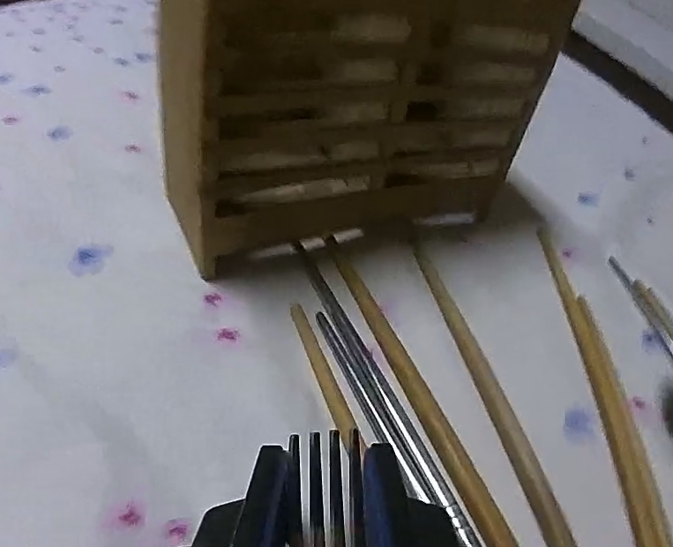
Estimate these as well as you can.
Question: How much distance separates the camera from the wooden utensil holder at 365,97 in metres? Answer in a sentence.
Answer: It's 0.172 m away.

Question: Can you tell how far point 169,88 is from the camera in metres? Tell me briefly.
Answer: Estimated at 0.177 m.

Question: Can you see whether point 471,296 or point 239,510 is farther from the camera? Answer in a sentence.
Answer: Point 471,296, it's more distant.

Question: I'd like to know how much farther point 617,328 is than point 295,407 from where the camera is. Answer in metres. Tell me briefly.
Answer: 0.056 m.

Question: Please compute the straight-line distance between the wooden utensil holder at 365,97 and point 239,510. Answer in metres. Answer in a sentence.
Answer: They're about 0.131 m apart.

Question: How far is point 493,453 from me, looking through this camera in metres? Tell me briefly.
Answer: Approximately 0.162 m.

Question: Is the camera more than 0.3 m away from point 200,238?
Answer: no

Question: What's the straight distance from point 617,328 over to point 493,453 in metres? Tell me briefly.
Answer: Straight line: 0.099 m.

